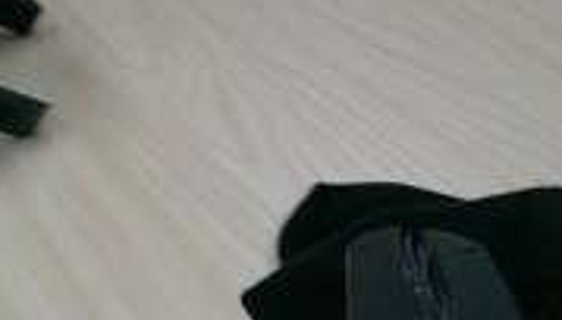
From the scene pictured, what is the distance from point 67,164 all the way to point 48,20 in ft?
0.428

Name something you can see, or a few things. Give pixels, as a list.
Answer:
- black cloth [541,236]

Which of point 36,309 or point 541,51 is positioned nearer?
point 36,309

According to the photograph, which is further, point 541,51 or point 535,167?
point 541,51

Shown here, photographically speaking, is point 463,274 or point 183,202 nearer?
point 463,274

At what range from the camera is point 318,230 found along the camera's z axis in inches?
12.70

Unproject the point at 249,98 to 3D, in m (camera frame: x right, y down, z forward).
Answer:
(-0.016, -0.033, 0.393)

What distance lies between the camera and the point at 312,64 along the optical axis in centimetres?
40.9

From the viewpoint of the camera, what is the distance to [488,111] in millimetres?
371

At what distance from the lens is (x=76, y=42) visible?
442 mm

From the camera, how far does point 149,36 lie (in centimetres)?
44.0

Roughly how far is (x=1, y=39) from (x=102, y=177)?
0.143 m

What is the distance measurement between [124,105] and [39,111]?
4.6 cm

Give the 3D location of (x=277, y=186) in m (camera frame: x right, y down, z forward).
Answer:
(-0.001, 0.014, 0.347)

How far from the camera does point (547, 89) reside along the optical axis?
0.378 m

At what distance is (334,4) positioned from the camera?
446 millimetres

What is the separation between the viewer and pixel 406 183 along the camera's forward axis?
34.1 centimetres

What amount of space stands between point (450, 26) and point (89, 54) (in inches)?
8.62
